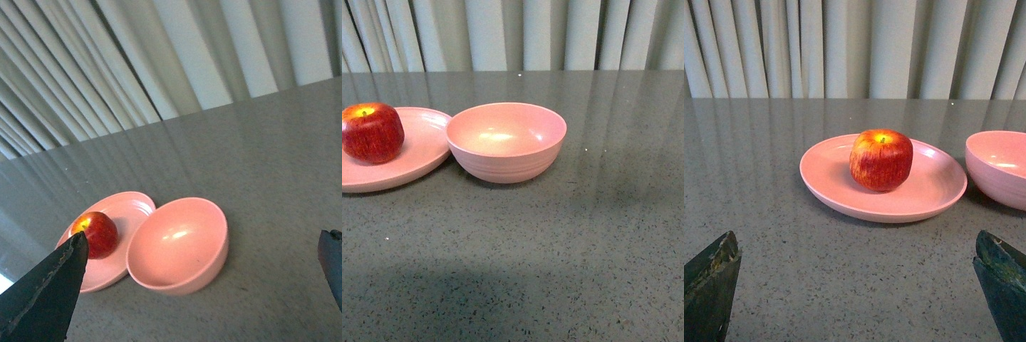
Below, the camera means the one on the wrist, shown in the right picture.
the plate at (x=827, y=178) distance (gripper tips) = 10.0 inches
lateral correction for the apple at (x=880, y=159) = right
the apple at (x=880, y=159) forward offset from the fingertips along the tool axis = 7.3 inches
